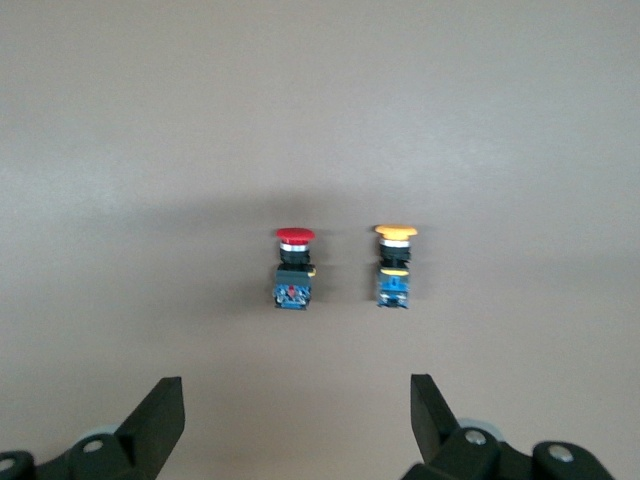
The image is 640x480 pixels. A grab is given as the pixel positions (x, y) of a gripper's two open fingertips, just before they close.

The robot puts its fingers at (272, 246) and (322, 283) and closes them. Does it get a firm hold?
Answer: Yes

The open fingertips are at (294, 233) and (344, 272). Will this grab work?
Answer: No

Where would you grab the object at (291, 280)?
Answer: [[270, 264], [326, 268]]

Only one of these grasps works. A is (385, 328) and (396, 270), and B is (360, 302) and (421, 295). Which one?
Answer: B

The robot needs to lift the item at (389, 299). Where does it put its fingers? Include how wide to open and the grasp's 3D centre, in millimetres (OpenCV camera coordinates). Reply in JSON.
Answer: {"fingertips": [[367, 262], [418, 264]], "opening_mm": 50, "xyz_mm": [70, 22, 384]}

